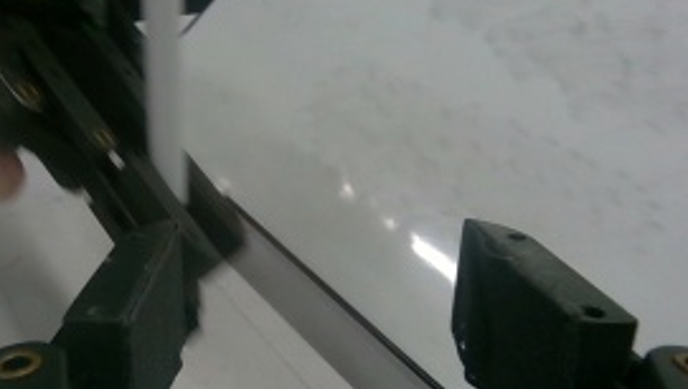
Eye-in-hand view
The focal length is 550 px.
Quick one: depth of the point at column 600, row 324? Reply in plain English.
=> Measured from the camera, the point at column 600, row 324 is 7.1 cm away.
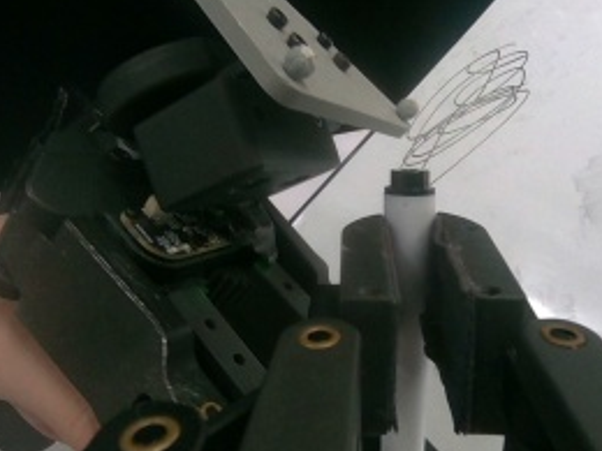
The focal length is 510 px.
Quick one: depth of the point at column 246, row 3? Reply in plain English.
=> Measured from the camera, the point at column 246, row 3 is 10.0 cm away.
